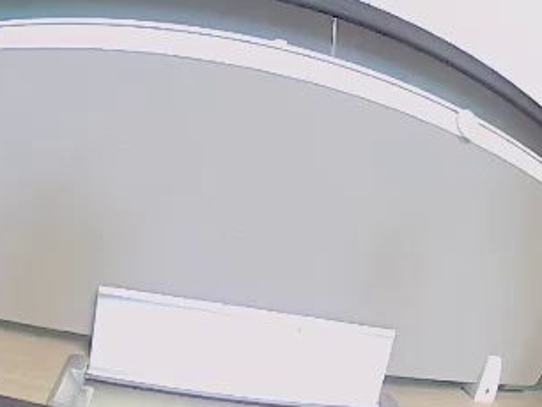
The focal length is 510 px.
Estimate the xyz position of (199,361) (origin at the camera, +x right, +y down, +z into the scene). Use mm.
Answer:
(-70, 157, 480)

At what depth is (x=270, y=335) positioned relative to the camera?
49.6 cm

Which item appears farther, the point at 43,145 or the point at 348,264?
the point at 348,264

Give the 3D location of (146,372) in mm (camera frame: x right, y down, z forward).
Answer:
(-122, 167, 469)

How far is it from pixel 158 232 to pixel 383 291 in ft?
0.810

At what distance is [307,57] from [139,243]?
26.2cm

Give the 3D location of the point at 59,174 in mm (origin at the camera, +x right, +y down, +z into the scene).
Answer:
(-203, -34, 459)

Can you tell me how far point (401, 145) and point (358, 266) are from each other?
14.3cm

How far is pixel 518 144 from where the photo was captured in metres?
0.556

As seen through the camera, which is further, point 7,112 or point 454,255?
point 454,255

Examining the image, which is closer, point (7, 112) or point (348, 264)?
point (7, 112)

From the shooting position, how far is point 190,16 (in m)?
0.507

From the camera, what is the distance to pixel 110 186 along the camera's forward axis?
0.470m

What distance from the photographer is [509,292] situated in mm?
566

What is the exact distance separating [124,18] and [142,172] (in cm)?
19.0

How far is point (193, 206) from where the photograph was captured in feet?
1.593

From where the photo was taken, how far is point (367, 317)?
52.8 cm

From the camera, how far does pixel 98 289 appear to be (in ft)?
1.565

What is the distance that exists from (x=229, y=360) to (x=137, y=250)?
142mm

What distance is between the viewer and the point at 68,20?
0.445m

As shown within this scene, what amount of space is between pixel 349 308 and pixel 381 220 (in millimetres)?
102
